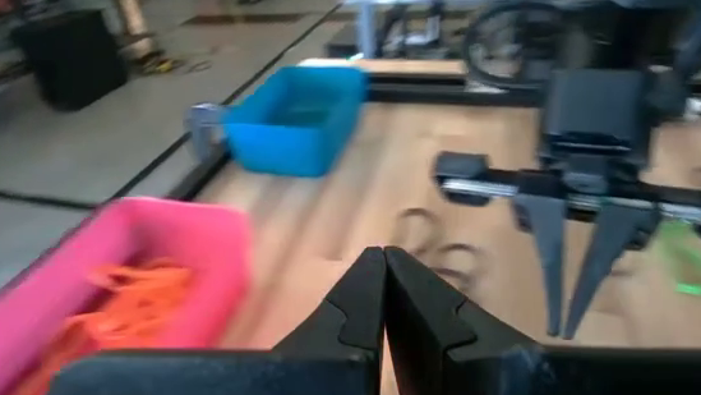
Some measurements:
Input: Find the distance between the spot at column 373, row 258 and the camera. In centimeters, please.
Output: ~9.7 cm
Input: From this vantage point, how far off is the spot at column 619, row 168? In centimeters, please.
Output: ~22.6 cm
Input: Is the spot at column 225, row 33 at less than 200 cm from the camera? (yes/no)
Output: no
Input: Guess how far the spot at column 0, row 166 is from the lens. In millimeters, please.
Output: ~2377 mm
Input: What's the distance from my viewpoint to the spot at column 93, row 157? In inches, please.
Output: ~93.8 in
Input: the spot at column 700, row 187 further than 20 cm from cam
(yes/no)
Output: yes
